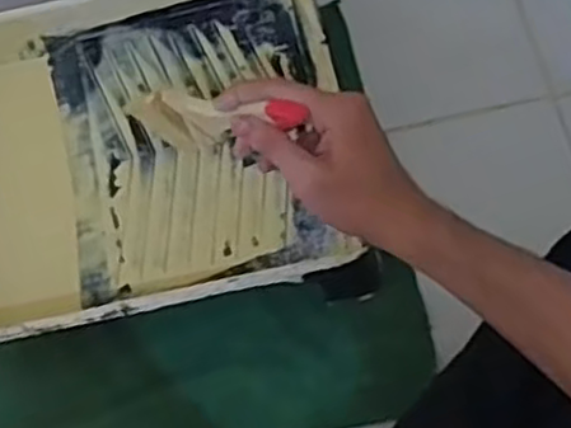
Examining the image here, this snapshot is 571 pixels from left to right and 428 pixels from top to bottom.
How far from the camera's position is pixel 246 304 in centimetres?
70.3

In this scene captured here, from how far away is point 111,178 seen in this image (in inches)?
28.84

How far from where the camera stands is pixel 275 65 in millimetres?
745

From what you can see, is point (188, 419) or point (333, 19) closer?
point (188, 419)

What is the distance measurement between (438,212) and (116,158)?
1.038 feet

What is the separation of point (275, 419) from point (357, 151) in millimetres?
267

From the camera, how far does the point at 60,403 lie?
701mm

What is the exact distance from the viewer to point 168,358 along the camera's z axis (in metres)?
0.710

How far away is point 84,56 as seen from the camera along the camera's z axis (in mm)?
764

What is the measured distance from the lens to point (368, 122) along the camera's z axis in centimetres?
52.9

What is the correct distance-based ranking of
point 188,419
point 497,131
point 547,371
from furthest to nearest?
point 497,131, point 188,419, point 547,371

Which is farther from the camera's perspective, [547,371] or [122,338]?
[122,338]

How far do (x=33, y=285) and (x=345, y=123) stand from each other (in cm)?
33.3

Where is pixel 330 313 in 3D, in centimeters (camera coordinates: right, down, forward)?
(3.6, 8.1, 71.4)

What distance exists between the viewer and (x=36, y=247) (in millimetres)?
734

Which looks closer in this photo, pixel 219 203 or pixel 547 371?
pixel 547 371

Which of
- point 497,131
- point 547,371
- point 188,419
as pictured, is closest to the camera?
point 547,371

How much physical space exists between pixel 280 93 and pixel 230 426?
0.975ft

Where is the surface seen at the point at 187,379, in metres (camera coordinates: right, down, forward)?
(-0.080, 0.134, 0.709)

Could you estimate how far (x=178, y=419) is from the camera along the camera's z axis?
70.7cm

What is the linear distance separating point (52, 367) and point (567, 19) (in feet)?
1.841

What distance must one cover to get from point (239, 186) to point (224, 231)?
0.134 ft

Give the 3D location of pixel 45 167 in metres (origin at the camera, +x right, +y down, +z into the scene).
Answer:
(-0.212, -0.041, 0.756)
